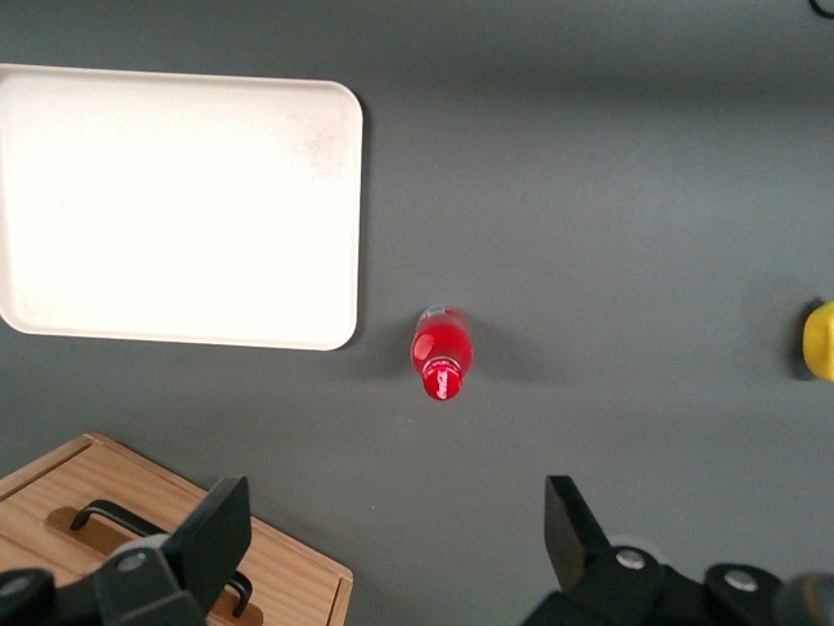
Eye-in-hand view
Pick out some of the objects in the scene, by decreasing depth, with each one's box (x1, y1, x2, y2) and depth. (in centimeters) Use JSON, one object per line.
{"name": "wooden box", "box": [0, 434, 353, 626], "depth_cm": 51.7}
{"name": "white rectangular tray", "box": [0, 65, 362, 350], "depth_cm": 51.3}
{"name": "red bottle", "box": [412, 305, 473, 400], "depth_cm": 38.7}

